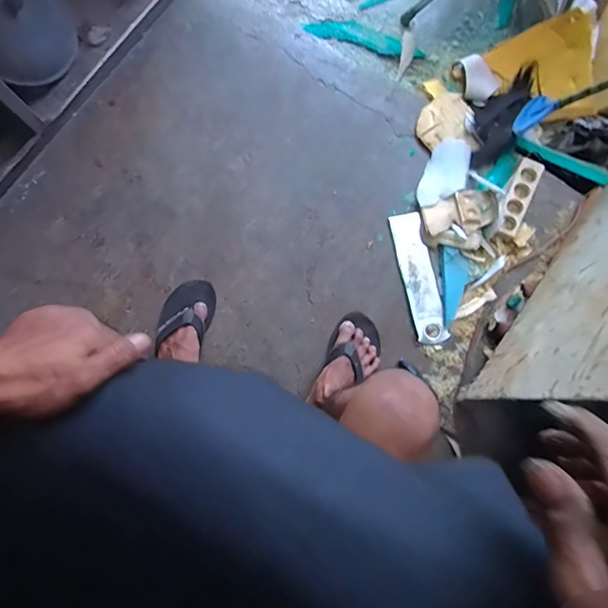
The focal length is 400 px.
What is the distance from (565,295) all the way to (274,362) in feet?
1.887

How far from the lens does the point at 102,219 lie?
0.949 meters

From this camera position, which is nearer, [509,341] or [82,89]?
[509,341]

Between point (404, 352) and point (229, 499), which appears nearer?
point (229, 499)

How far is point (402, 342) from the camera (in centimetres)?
88.3

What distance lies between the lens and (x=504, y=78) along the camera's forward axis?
1.058 m

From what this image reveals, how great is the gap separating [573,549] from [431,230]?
0.776 meters

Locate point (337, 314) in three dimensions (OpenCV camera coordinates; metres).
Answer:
(0.075, 0.024, 0.895)

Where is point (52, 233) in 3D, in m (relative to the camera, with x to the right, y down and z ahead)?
(-0.597, -0.167, 0.943)

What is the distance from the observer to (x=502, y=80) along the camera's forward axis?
1.063 metres

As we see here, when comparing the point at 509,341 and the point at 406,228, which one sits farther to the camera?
the point at 406,228

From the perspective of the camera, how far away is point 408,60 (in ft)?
3.844

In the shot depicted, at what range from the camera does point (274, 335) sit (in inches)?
35.38

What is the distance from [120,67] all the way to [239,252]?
579 mm

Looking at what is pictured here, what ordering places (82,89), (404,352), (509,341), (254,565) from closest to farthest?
(254,565), (509,341), (404,352), (82,89)

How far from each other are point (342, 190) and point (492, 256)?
1.236ft

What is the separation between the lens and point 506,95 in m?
1.063

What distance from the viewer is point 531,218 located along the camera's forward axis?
3.050 ft

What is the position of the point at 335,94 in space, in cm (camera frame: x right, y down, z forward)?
(7.9, -53.3, 101.1)

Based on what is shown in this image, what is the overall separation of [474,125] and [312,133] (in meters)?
0.394

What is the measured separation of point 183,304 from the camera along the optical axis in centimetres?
89.2

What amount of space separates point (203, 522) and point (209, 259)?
0.650m

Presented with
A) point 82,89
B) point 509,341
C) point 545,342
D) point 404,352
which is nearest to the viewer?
point 545,342
